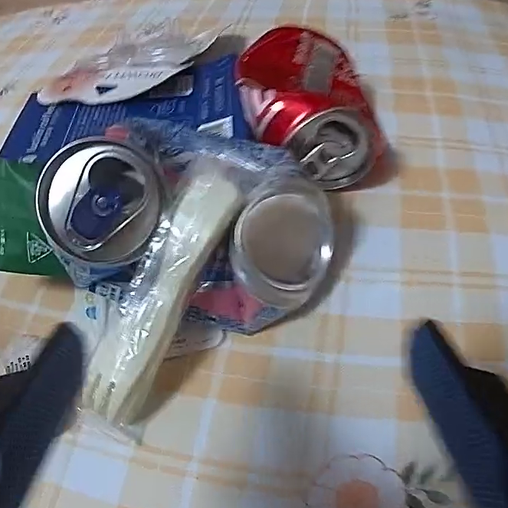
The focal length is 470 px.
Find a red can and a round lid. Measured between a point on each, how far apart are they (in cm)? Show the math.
Red can: pixel (305, 102), depth ≈ 22.5 cm
Round lid: pixel (100, 188), depth ≈ 18.2 cm
Difference across the image ≈ 9.7 cm
Depth difference = 22.5 - 18.2 = 4.3 cm
Total distance = sqrt(difference across the image^2 + depth difference^2) = sqrt(9.7^2 + 4.3^2) = 10.6 cm
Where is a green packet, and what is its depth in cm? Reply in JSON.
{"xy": [15, 247], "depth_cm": 20.5}
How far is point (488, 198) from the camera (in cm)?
24.6
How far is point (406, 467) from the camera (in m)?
0.156
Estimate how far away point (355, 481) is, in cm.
15.5
